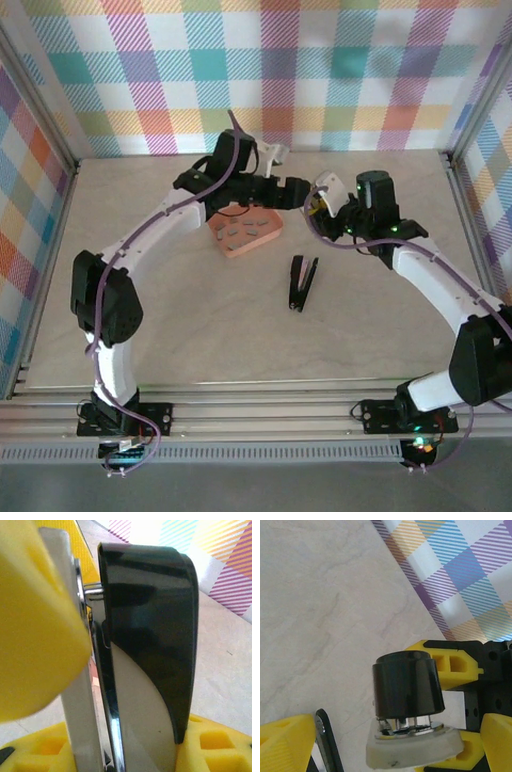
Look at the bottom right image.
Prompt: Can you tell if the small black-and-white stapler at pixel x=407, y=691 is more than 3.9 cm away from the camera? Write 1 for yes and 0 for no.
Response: 1

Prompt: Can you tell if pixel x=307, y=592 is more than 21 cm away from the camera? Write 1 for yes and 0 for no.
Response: 1

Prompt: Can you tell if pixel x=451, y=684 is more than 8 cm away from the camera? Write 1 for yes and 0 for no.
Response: 1

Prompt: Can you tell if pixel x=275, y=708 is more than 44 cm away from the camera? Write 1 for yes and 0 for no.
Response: 0

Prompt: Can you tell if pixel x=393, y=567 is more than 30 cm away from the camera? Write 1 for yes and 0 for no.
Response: 1

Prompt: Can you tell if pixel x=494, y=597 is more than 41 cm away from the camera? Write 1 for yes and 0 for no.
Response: 1

